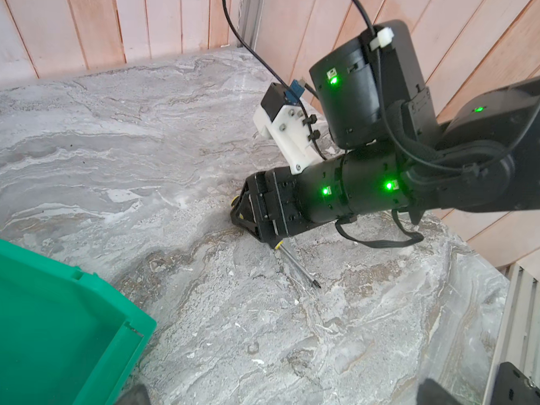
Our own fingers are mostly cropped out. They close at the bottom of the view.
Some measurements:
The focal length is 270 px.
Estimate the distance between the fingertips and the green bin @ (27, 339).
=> 10.4 inches, roughly.
